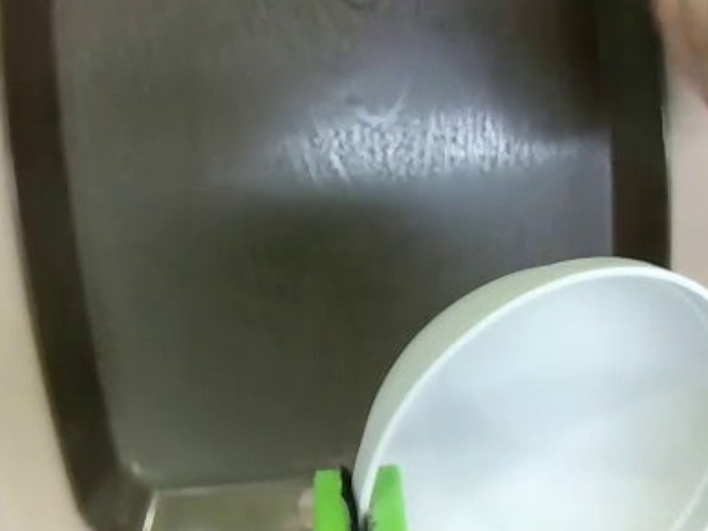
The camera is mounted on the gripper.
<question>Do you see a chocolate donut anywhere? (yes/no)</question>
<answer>No</answer>
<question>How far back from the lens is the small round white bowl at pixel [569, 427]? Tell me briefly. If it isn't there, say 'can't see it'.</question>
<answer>I'd estimate 16.6 centimetres.</answer>
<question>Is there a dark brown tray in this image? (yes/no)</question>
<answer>Yes</answer>
